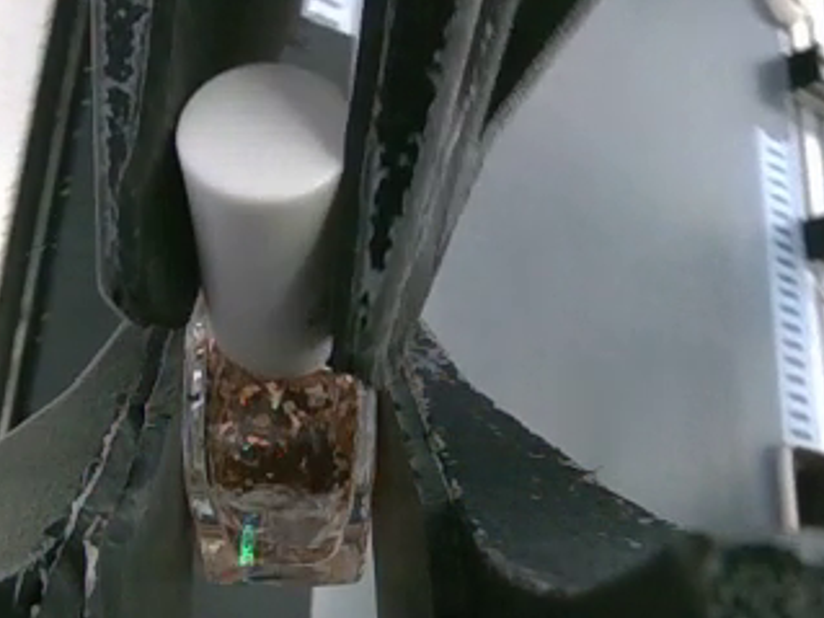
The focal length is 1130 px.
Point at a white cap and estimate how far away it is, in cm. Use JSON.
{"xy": [264, 115], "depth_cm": 10.0}
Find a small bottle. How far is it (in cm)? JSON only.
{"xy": [280, 417], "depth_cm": 11.8}
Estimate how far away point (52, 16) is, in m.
0.439
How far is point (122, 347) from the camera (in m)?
0.124
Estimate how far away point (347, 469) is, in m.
0.120
